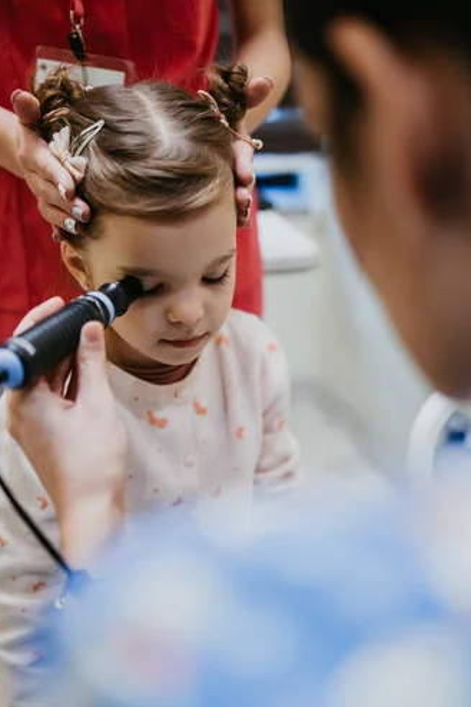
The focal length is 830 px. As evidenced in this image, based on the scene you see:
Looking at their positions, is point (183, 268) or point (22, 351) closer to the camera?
point (22, 351)

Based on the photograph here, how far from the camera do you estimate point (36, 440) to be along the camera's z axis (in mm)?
694

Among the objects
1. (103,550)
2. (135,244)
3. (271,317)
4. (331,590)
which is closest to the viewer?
(331,590)

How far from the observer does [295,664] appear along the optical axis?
1.14ft

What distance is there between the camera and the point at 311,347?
8.06 feet

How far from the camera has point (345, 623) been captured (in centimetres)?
36

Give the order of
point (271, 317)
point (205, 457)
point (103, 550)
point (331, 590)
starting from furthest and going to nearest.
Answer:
point (271, 317) > point (205, 457) > point (103, 550) > point (331, 590)

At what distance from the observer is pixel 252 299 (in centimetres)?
112

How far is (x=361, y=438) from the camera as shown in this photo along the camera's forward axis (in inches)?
93.1

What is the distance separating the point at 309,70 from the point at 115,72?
621mm

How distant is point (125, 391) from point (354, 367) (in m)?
1.45

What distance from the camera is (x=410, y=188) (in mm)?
342

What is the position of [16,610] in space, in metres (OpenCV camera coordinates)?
(-0.23, 0.27, 0.88)

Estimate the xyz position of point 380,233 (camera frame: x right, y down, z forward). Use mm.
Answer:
(66, -54, 377)

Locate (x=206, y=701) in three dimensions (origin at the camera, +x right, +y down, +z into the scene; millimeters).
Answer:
(-12, 143, 338)

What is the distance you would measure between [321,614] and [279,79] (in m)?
0.79

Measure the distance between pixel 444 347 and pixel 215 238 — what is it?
1.69 feet

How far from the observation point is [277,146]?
2.11m

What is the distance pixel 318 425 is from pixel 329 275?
46cm

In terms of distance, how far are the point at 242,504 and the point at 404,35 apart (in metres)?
0.71

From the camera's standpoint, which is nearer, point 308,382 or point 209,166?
point 209,166

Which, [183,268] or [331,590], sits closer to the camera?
[331,590]

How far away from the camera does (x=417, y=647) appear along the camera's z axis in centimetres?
35
